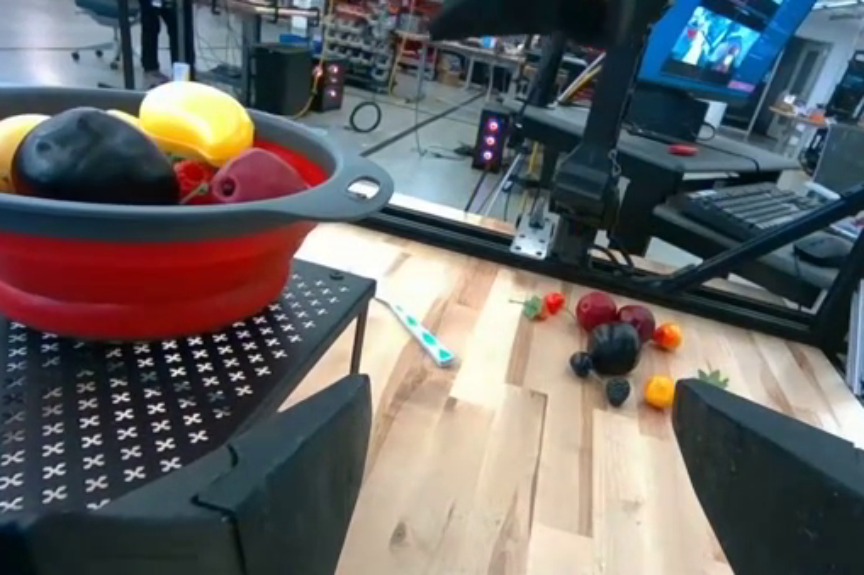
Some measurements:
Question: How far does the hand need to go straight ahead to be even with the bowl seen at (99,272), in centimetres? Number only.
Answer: 9.0

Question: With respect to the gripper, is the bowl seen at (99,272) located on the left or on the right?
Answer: left

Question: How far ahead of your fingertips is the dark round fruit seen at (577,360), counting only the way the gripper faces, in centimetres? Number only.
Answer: 35.9

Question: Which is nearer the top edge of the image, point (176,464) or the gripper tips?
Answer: the gripper tips

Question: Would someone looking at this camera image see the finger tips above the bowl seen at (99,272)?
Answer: no

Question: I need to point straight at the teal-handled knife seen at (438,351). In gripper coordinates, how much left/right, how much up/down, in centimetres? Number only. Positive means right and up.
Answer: -4.4, -15.3

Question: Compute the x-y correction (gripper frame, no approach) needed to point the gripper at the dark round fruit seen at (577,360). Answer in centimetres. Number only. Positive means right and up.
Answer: +8.3, -16.5

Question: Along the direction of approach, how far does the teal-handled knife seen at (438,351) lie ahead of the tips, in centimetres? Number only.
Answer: 35.1

